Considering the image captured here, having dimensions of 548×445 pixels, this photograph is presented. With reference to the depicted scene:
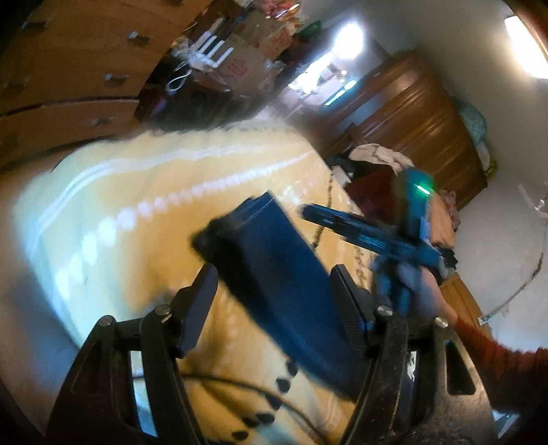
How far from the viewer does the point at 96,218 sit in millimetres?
109

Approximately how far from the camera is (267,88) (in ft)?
5.460

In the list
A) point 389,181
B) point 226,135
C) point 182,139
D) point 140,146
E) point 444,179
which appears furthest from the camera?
point 444,179

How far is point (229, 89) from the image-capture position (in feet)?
3.833

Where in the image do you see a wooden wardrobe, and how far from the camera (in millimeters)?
(421, 120), 1671 millimeters

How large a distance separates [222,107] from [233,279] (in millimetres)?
1381

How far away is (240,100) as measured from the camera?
4.580 ft

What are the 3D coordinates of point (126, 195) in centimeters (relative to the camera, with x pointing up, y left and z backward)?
(1.8, 11.6, -14.0)

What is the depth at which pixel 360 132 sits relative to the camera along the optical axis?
1866mm

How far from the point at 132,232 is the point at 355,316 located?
0.149 m

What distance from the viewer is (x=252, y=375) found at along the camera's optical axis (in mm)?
130

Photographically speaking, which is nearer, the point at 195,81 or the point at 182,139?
the point at 182,139

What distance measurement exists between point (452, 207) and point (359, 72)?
197.7 cm

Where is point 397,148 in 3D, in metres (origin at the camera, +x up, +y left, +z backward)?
(0.740, -1.329, -1.845)

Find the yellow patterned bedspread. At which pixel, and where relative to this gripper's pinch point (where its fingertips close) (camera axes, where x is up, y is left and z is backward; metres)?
[137, 192], offset (0.057, 0.112, -0.021)

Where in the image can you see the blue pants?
(274, 260)

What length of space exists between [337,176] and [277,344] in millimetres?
1715

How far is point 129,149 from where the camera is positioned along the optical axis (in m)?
0.164

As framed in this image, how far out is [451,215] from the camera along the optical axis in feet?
5.453

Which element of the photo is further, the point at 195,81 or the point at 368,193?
the point at 368,193
